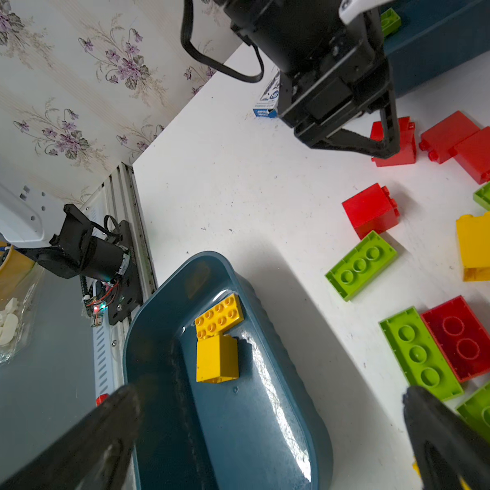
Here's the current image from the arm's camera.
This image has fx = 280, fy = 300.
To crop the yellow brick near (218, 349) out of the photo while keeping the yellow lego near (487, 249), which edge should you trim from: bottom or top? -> Bottom
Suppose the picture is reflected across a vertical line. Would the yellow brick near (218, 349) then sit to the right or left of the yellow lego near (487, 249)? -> Right
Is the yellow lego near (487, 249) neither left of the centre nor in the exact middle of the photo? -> Yes
